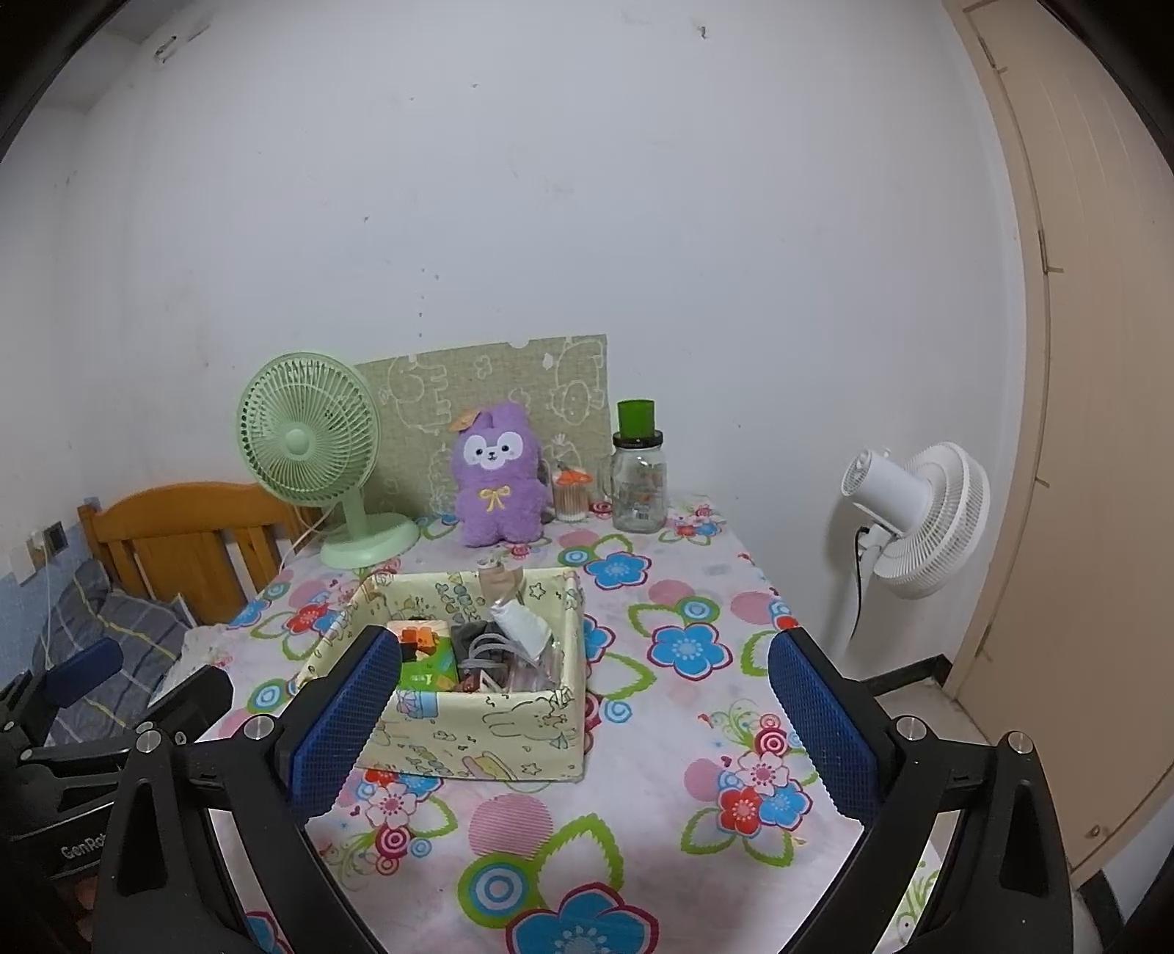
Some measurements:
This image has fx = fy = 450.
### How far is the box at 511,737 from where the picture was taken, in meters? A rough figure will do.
0.26

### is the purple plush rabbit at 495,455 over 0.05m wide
Yep

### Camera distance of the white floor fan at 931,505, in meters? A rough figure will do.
0.60

